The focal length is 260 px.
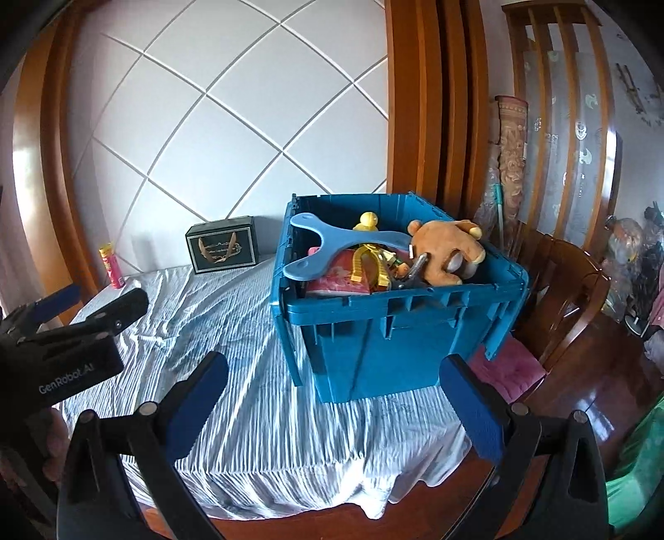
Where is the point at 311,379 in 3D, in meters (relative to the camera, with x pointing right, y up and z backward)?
(-0.046, -0.221, -0.545)

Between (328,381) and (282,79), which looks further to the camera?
(282,79)

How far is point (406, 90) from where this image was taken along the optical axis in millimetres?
762

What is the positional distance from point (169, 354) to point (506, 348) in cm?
127.8

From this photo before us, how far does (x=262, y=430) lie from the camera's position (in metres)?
0.429

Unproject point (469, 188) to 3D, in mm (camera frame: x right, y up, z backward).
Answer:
(644, 428, -1009)

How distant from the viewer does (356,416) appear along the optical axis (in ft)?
1.512

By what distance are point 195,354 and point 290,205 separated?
0.476 m

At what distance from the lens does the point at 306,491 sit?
40.6cm

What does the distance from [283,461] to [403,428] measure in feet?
0.782

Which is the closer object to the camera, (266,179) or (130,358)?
(130,358)

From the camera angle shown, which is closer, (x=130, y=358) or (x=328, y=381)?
(x=328, y=381)

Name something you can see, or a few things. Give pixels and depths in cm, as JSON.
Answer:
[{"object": "brown plush bear", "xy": [446, 249], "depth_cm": 33.5}, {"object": "large blue plastic crate", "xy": [399, 332], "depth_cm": 36.7}]

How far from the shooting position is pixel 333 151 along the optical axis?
3.121ft

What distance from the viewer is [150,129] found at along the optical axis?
70.3 cm

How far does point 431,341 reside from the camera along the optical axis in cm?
39.4

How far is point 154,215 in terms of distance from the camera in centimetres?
89.2

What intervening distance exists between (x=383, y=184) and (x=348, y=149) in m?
0.226
